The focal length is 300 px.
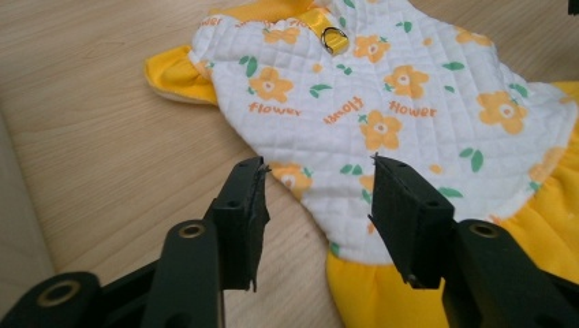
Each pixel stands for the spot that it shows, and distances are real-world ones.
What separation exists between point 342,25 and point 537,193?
0.173 meters

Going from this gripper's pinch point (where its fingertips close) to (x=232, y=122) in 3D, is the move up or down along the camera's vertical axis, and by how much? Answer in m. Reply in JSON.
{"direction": "up", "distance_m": 0.033}

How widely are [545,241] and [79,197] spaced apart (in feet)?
0.821

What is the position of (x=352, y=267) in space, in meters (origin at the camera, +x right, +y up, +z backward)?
(0.031, -0.050, -0.144)

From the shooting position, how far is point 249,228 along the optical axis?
0.243ft

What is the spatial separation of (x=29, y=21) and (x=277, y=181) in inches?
10.71

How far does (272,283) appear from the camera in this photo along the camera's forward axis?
0.144m

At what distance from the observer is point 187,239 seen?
0.217 ft

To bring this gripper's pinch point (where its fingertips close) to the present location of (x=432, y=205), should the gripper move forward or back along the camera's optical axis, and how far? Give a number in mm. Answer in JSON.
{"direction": "back", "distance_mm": 42}

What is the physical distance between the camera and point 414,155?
17.9 cm

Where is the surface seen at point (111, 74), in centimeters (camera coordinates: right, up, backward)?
(-13.5, 6.8, -22.3)

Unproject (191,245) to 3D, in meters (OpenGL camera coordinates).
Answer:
(-0.021, -0.018, -0.064)

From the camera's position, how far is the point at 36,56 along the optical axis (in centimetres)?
23.3

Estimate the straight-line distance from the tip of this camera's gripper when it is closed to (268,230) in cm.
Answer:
5.7

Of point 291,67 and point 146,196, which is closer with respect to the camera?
point 146,196

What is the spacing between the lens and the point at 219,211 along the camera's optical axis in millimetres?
72

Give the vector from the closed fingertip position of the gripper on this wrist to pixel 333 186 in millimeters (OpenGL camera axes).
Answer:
(15, -5, -55)

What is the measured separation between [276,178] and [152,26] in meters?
0.188

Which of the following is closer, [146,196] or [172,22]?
[146,196]

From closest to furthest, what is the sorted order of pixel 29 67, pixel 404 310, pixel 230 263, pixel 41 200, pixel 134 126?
1. pixel 230 263
2. pixel 404 310
3. pixel 41 200
4. pixel 134 126
5. pixel 29 67

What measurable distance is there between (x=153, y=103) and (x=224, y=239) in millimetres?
168

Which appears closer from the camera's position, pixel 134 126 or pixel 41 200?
pixel 41 200

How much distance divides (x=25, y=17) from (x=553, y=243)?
0.419 metres

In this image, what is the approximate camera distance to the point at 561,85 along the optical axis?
20.4 cm

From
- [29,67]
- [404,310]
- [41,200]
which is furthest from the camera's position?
[29,67]

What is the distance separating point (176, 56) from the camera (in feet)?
0.716

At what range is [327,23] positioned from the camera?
0.745 feet
